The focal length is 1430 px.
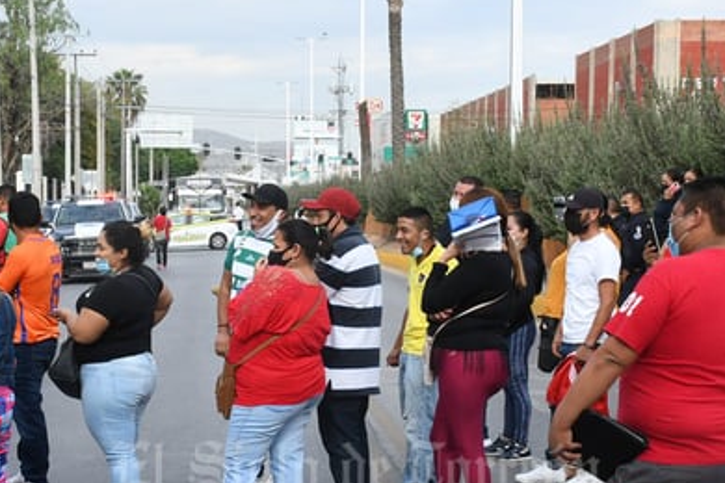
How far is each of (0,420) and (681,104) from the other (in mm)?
15366

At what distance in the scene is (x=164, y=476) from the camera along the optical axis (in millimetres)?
9567

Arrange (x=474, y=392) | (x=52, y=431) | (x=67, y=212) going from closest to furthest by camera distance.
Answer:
1. (x=474, y=392)
2. (x=52, y=431)
3. (x=67, y=212)

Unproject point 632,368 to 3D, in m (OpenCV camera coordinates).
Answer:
(0.92, 0.44, 4.95)

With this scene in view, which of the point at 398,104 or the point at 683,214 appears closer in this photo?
the point at 683,214

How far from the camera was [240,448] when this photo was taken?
730 centimetres

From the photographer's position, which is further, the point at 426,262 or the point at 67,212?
the point at 67,212

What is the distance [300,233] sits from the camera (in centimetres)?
735

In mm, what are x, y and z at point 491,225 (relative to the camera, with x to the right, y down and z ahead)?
(670, -78, 7583)

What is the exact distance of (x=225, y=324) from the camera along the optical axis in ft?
26.0

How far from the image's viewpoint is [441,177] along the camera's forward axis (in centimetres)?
3614

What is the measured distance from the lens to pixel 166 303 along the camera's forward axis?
7961 millimetres

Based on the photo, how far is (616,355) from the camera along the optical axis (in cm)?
482

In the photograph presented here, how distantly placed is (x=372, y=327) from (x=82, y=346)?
62.8 inches

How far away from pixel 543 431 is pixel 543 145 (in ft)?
55.3

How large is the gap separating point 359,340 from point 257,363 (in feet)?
2.44

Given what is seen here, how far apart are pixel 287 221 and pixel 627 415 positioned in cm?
280

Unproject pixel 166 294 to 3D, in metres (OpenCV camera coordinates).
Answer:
(-1.13, 0.30, 8.14)

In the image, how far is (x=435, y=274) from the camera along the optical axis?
24.7ft

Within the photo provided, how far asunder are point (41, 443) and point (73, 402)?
15.2 ft

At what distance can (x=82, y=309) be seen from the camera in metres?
7.45

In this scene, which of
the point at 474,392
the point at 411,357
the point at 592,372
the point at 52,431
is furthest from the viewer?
the point at 52,431

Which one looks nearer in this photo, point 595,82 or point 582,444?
point 582,444
